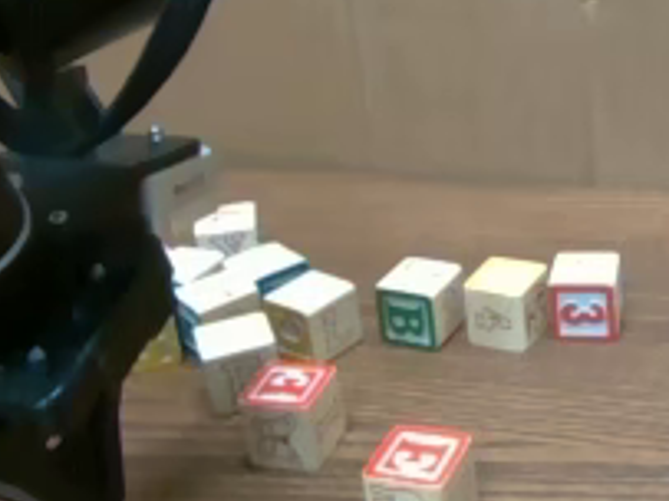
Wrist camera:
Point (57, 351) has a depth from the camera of 30.6 centimeters.
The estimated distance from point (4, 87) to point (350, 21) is 37.8 centimeters.
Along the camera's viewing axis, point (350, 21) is 65.5 centimeters out.
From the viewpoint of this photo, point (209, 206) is 69.0 centimeters away.
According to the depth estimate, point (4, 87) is 30.1 centimeters from the camera.
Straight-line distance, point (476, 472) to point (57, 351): 17.2 centimeters.
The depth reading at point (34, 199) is 33.4 centimeters.
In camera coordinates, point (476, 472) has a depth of 40.9 centimeters.
